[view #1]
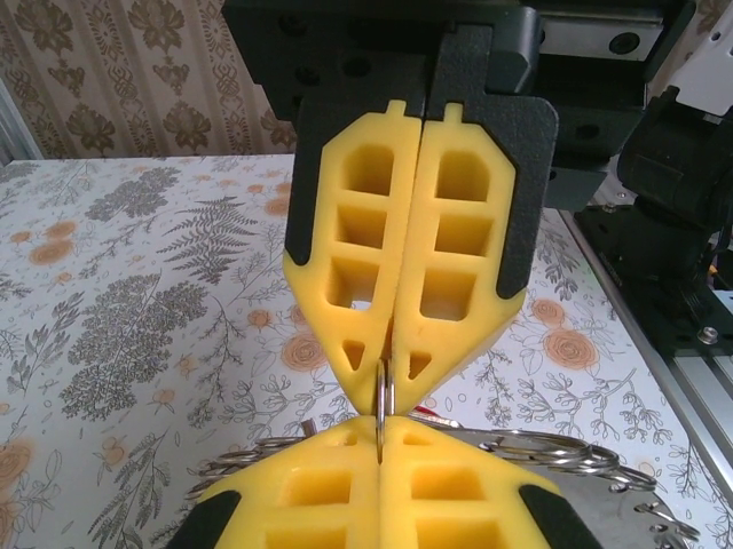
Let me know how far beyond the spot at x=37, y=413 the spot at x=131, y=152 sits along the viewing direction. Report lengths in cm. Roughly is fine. 36
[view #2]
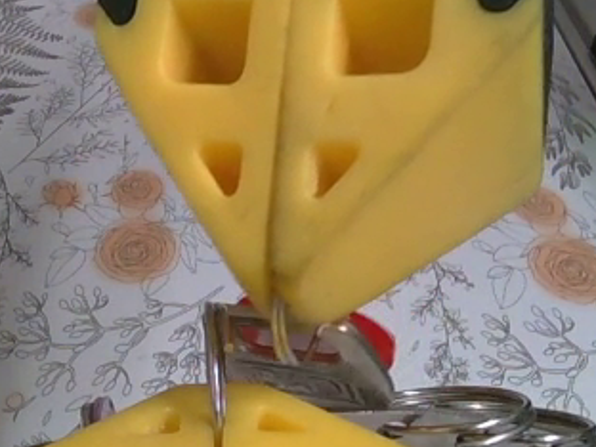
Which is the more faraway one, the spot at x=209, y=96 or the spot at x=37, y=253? spot at x=37, y=253
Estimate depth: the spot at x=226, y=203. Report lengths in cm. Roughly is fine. 8
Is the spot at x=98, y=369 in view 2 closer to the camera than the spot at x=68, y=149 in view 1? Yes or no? yes
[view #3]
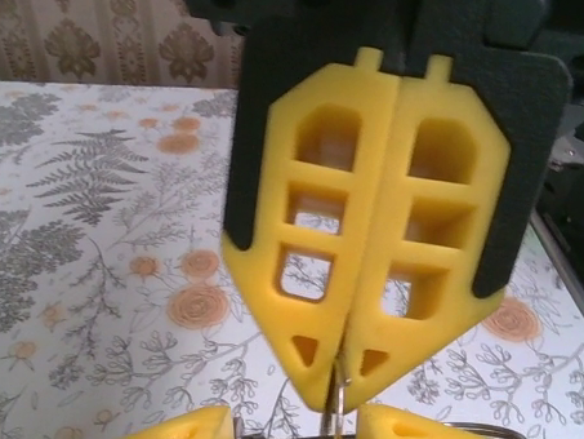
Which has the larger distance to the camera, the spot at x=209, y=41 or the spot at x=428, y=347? spot at x=209, y=41
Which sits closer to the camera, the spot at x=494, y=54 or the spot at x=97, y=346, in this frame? spot at x=494, y=54
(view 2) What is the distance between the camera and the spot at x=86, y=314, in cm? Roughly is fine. 32
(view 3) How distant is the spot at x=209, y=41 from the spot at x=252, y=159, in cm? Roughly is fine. 58
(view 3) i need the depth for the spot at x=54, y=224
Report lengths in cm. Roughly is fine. 39
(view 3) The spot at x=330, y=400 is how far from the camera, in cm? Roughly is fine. 9
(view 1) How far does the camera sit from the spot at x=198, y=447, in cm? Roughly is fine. 29
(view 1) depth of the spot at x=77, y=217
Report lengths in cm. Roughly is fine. 50
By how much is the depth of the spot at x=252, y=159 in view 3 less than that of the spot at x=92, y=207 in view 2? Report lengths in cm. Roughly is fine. 28
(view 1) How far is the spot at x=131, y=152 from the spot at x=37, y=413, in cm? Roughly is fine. 48
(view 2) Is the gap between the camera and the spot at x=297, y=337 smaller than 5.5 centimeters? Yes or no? no
